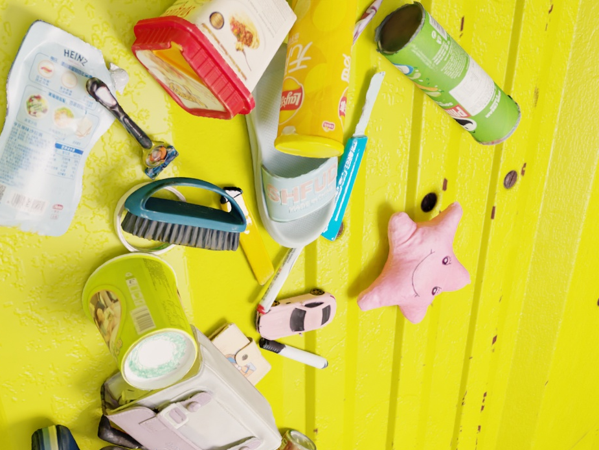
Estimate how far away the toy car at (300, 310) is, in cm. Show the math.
Edge pixels: (256, 328), (336, 302)
Actual span parallel to the image plane: about 11.5 cm
Span in pixels = sqrt((336 - 256)^2 + (328 - 302)^2) = 84 px
Focal length: about 590 px
Distance = focal length * actual span / span in pixels = 590 * 11.5 / 84 = 80.8 cm
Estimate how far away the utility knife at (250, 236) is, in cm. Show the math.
Edge pixels: (226, 186), (266, 282)
Actual span parallel to the image plane: about 12.9 cm
Span in pixels = sqrt((266 - 226)^2 + (282 - 186)^2) = 104 px
Distance = focal length * actual span / span in pixels = 590 * 12.9 / 104 = 73.2 cm
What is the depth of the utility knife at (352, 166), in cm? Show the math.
Edge pixels: (377, 72), (327, 239)
Actual span parallel to the image plane: about 22.3 cm
Span in pixels = sqrt((377 - 327)^2 + (239 - 72)^2) = 174 px
Distance = focal length * actual span / span in pixels = 590 * 22.3 / 174 = 75.6 cm
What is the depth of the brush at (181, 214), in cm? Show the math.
Edge pixels: (123, 205), (246, 223)
Actual span parallel to the image plane: about 13.4 cm
Span in pixels = sqrt((246 - 123)^2 + (223 - 205)^2) = 124 px
Distance = focal length * actual span / span in pixels = 590 * 13.4 / 124 = 63.8 cm
